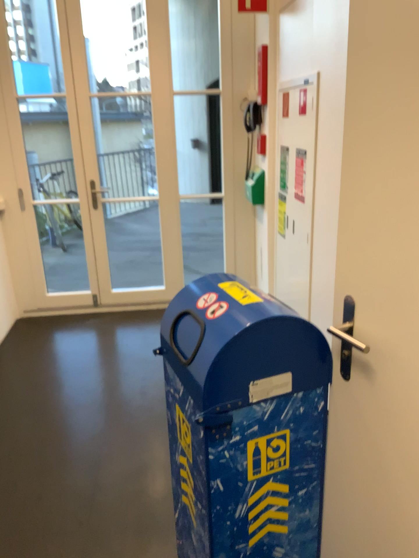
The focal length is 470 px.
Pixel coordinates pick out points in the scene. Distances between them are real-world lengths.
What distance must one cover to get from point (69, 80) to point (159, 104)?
2.21 ft

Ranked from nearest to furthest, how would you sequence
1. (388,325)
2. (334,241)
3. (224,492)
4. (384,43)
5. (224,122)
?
(384,43) < (388,325) < (224,492) < (334,241) < (224,122)

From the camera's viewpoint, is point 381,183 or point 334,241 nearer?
point 381,183

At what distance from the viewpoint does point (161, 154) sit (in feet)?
11.9

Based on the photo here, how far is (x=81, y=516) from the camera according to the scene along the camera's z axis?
6.35 feet

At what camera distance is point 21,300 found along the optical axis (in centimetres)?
391

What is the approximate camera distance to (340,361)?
1.21 m

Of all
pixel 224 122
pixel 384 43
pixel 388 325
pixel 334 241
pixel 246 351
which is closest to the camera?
pixel 384 43

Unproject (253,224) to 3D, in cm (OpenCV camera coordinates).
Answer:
(36, -39, 380)

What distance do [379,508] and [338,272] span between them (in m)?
0.59

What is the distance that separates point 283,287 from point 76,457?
1.68 meters

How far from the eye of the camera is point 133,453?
2289mm

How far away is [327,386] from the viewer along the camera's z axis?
1284 mm

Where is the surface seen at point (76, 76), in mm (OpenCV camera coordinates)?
(-973, -1449, 3443)

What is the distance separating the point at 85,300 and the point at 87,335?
0.49 meters

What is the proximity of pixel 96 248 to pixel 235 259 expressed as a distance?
3.83 feet

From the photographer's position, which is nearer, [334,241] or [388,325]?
[388,325]

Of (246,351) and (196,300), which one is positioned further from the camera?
(196,300)

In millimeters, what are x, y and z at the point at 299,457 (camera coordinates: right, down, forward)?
(254, 519, 1312)

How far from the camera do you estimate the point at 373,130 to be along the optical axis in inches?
38.7

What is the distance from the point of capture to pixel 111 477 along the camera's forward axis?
7.02 feet

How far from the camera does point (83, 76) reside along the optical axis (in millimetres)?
3469

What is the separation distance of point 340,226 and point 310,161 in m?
1.44
